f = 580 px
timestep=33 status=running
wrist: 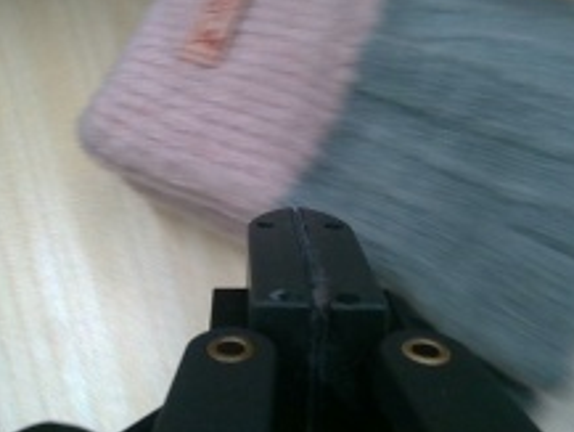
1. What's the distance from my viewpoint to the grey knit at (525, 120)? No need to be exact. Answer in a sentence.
The estimated depth of the grey knit at (525, 120) from the camera is 143 millimeters.
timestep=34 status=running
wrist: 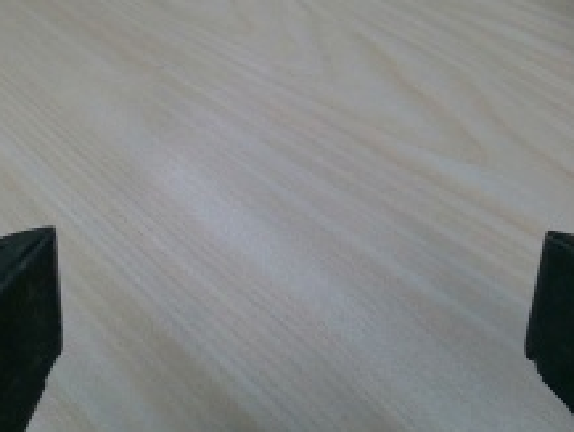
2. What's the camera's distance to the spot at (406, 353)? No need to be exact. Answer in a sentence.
By my estimate, the spot at (406, 353) is 147 millimeters from the camera.
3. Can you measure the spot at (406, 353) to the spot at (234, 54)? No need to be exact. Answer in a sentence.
Taking depth into account, the spot at (406, 353) and the spot at (234, 54) are 118 millimeters apart.
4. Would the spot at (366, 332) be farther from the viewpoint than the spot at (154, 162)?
no
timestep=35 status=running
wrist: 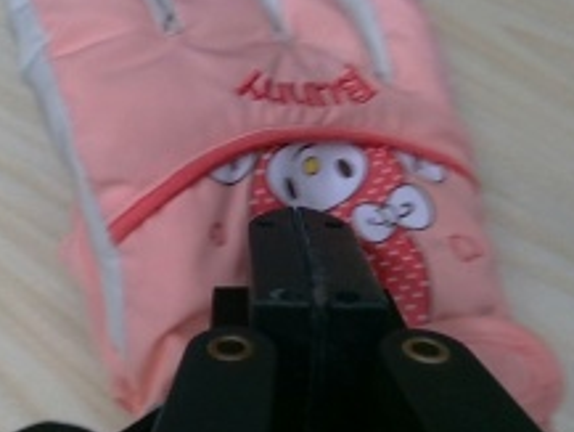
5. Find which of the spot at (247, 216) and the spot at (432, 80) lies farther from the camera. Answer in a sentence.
Measured from the camera, the farther of the spot at (247, 216) and the spot at (432, 80) is the spot at (432, 80).
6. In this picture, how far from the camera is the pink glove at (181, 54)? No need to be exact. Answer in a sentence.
Relative to the camera, the pink glove at (181, 54) sits at a depth of 118 millimeters.
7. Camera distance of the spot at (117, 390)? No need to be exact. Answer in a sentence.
From where the picture was taken, the spot at (117, 390) is about 93 millimeters away.
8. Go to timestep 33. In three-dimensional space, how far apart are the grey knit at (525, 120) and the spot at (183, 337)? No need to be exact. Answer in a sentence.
The distance from the grey knit at (525, 120) to the spot at (183, 337) is 98 millimeters.
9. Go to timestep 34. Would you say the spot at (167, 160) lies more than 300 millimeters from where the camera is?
no
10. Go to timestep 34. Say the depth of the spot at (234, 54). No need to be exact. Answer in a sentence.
The photo places the spot at (234, 54) at a depth of 204 millimeters.
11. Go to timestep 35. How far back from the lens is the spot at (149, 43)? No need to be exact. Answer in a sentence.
Relative to the camera, the spot at (149, 43) sits at a depth of 117 millimeters.
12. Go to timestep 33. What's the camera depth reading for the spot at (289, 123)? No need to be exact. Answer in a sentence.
The distance from the camera to the spot at (289, 123) is 129 millimeters.
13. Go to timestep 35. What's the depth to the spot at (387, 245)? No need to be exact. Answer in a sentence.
The range from the camera to the spot at (387, 245) is 122 millimeters.
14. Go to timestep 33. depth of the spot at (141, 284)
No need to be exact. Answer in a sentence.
Seen from the camera, the spot at (141, 284) lies at a depth of 147 millimeters.
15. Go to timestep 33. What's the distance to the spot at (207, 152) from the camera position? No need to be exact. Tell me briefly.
The spot at (207, 152) is at a depth of 127 millimeters.
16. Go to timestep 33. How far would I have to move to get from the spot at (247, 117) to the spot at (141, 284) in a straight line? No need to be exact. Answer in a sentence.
A straight line from the spot at (247, 117) to the spot at (141, 284) would be 52 millimeters long.
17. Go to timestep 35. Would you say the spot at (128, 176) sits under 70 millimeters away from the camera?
no
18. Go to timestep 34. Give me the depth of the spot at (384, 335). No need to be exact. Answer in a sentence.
The spot at (384, 335) appears at a camera distance of 150 millimeters.
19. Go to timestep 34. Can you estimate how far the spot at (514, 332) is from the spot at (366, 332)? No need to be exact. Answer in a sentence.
Measured in 3D, the distance from the spot at (366, 332) to the spot at (514, 332) is 37 millimeters.
